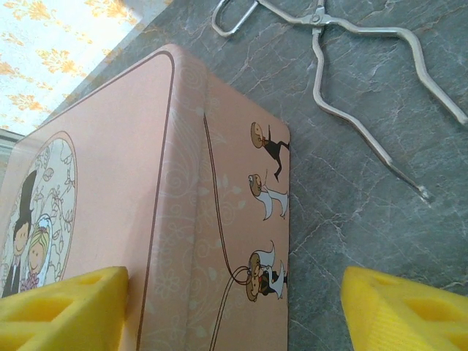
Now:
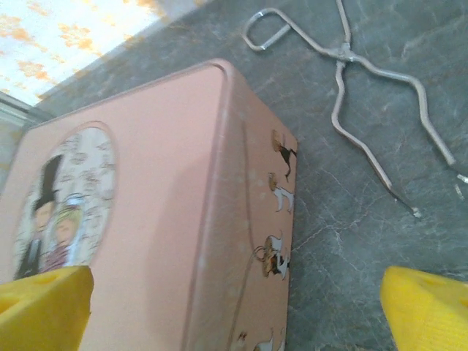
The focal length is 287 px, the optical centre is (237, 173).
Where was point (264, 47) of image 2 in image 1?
[233, 32]
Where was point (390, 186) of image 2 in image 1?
[390, 162]
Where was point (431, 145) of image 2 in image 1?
[435, 104]
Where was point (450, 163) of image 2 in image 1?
[462, 122]
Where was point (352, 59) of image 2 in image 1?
[328, 23]
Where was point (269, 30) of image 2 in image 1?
[238, 12]
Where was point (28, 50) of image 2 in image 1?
[15, 83]
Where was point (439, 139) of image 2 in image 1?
[444, 95]
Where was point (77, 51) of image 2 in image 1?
[62, 75]
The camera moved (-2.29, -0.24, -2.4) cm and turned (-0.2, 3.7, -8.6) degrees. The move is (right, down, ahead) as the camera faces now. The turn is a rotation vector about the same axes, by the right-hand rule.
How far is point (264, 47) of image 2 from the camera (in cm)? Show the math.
In image 1: (233, 32)
Lens distortion: small
With the camera's turn undone = (233, 32) rotated by (0.2, -3.7, 8.6) degrees = (236, 30)
Parallax in x = 236 - 264 = -28 px
Pixels from centre = 236 - 237 = -1 px
Depth = (focal length · move right - pixels from centre · move ahead) / parallax = (287 · (-2.29) - (-1) · (-2.4)) / (-28) = (-657.23 - 2.4) / (-28) = -659.63 / (-28) = 23.6 cm
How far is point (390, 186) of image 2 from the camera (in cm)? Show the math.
In image 1: (390, 162)
Lens distortion: small
With the camera's turn undone = (390, 162) rotated by (0.2, -3.7, 8.6) degrees = (367, 182)
Parallax in x = 367 - 390 = -23 px
Pixels from centre = 367 - 237 = 130 px
Depth = (focal length · move right - pixels from centre · move ahead) / parallax = (287 · (-2.29) - 130 · (-2.4)) / (-23) = (-657.23 - (-312)) / (-23) = -345.23 / (-23) = 15.0 cm
